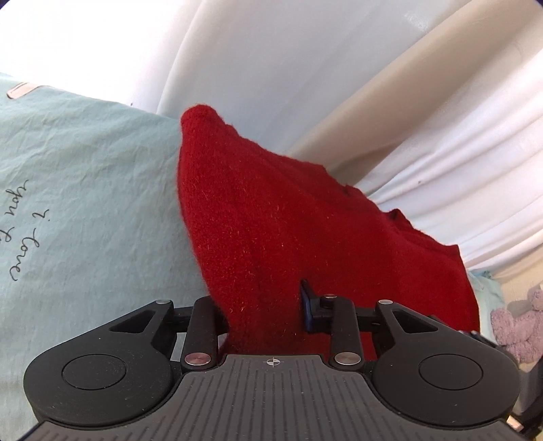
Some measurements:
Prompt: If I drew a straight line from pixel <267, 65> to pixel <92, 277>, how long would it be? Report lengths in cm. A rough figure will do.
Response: I get 23 cm.

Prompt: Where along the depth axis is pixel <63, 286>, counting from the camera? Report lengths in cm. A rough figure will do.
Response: About 12 cm.

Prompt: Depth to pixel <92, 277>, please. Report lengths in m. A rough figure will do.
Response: 0.13 m.

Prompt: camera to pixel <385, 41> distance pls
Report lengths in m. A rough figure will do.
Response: Pixel <385, 41> sits about 0.17 m away.

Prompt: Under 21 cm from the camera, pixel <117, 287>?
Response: Yes

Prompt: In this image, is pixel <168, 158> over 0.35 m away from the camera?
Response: No

